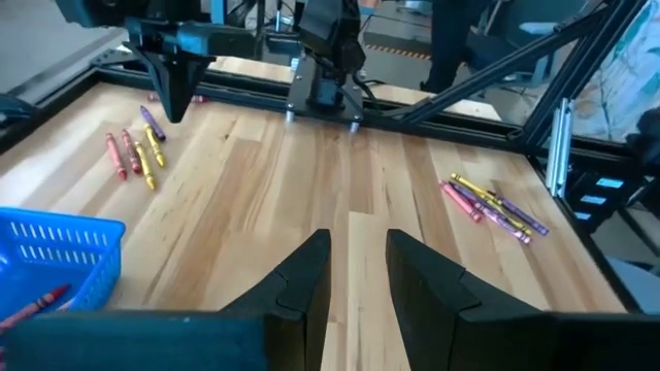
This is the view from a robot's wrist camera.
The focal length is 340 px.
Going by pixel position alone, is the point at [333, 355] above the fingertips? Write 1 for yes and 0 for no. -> 0.
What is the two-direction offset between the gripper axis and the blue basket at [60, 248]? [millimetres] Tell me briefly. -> Move 245 millimetres to the left and 91 millimetres down.
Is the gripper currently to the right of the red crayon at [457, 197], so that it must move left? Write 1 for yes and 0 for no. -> 0
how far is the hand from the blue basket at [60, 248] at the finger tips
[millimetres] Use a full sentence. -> Measured at the fingertips, my distance to the blue basket at [60, 248] is 303 millimetres.
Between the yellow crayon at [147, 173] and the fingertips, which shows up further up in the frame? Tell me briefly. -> The yellow crayon at [147, 173] is further up in the frame.
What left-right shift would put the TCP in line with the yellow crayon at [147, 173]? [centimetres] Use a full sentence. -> In the left-right direction, the yellow crayon at [147, 173] is displaced from the claw by 22.9 centimetres to the left.
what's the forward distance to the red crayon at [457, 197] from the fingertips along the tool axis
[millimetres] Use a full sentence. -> In the gripper's forward direction, the gap from the tips to the red crayon at [457, 197] measures 331 millimetres.
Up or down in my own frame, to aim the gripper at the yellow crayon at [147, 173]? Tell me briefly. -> Move the gripper down.
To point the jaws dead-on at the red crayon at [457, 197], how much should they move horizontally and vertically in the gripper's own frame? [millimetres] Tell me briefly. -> Move 161 millimetres to the right and 113 millimetres down.
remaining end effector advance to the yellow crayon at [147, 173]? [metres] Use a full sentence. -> The fingertips would draw even with the yellow crayon at [147, 173] after a forward move of 0.278 metres.
